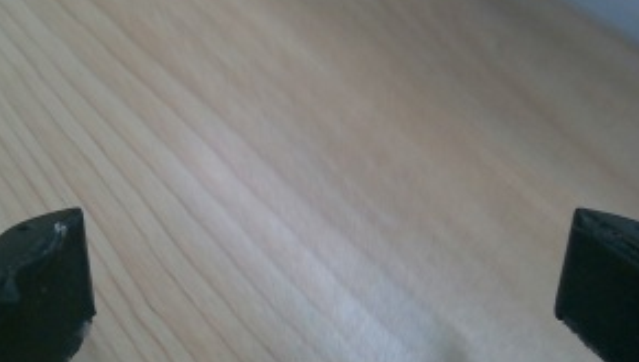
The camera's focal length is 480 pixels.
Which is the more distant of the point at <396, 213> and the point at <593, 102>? The point at <593, 102>
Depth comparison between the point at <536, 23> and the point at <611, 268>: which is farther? The point at <536, 23>
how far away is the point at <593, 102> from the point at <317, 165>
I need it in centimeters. Approx. 10.1 cm
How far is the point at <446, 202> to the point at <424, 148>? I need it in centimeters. Approx. 2.1 cm
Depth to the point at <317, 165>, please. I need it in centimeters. Approx. 15.9 cm
